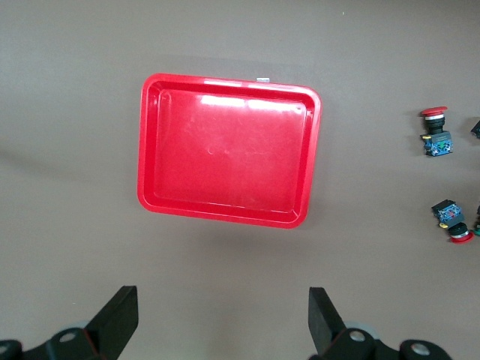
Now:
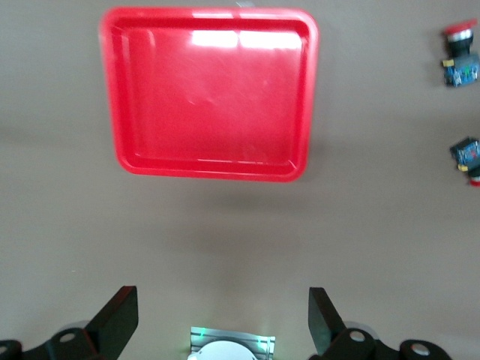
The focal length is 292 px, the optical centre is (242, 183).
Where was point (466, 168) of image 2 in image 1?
[446, 226]
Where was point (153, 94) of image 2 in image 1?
[177, 143]
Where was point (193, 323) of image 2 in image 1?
out of view
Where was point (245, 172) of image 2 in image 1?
[252, 216]
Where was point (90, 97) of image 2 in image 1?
[121, 141]
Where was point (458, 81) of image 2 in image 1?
[435, 152]
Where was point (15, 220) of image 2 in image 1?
[28, 248]
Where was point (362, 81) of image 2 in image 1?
[356, 146]
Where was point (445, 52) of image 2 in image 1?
[424, 129]
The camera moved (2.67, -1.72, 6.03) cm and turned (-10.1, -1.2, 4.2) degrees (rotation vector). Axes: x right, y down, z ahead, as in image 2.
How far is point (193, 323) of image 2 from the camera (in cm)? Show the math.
In image 1: out of view, so can't triangulate
Depth by eye: about 66.6 cm
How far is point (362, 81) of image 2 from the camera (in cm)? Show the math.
In image 1: (356, 146)
Lens distortion: small
Without the rotation = (356, 146) rotated by (10.1, 1.2, -4.2) degrees = (363, 82)
Disparity in x = 363 - 362 = 1 px, too small to triangulate
Depth by eye: about 46.1 cm
